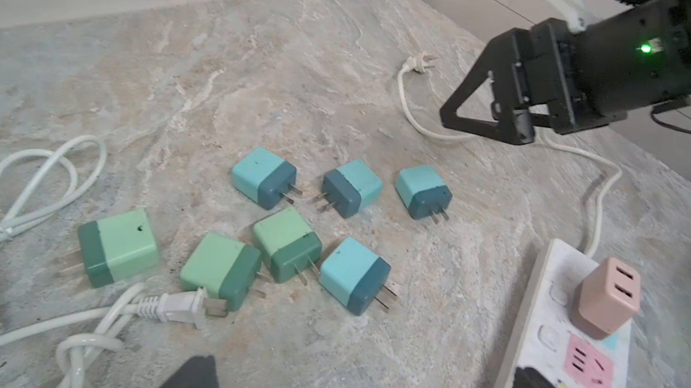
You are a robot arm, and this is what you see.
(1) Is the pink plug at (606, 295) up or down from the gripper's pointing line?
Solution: Go down.
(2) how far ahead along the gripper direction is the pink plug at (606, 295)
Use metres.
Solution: 0.145 metres along the approach axis.
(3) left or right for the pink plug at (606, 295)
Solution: Easy: right.
